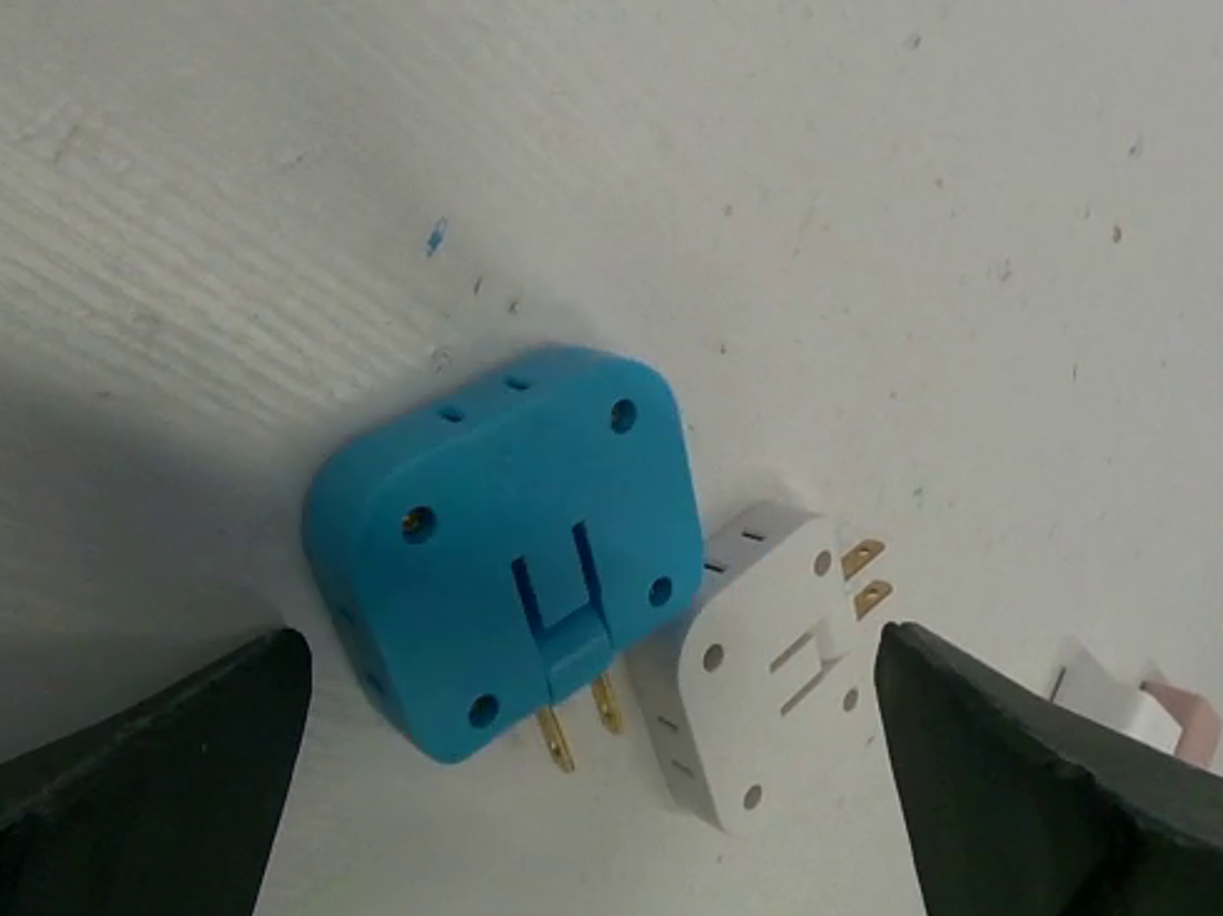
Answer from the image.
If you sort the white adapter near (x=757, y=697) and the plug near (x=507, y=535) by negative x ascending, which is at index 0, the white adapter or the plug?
the white adapter

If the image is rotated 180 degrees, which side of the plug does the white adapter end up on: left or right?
left

